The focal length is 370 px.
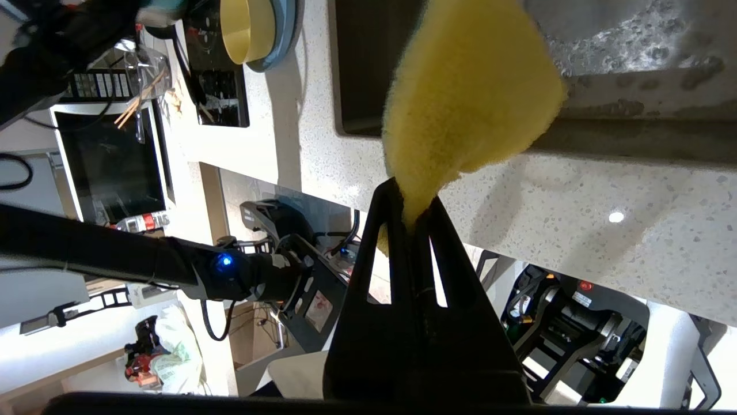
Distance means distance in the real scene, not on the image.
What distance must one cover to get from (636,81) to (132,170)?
137.6 centimetres

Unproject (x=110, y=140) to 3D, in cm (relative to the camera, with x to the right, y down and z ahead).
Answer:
(-82.3, -21.7, 116.7)

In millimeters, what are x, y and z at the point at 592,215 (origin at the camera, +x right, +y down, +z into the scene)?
(168, 5, 277)

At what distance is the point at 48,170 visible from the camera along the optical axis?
1433 millimetres

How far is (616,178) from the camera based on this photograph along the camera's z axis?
26.0cm

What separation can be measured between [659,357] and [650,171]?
0.80 m

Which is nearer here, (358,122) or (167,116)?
(358,122)

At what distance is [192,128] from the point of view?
40.30 inches

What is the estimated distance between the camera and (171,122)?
118.1 centimetres

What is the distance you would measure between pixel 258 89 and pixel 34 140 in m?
1.24

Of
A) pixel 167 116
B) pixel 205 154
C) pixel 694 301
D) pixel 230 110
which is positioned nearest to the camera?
pixel 694 301

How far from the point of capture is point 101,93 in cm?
111.6

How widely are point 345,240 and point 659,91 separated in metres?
1.72

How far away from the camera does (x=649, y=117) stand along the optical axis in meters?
0.41

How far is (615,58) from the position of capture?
0.44 m

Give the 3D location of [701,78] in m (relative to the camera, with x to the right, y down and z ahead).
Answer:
(0.346, -0.136, 0.380)

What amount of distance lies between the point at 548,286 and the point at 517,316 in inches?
5.34

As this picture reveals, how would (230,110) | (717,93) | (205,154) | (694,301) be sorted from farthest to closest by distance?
(205,154)
(230,110)
(717,93)
(694,301)

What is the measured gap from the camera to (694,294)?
240 millimetres

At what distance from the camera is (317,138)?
22.13 inches

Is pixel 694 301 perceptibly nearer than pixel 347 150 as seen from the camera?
Yes

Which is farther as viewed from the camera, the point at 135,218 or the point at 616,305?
the point at 135,218

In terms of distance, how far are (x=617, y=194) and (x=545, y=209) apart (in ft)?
0.18
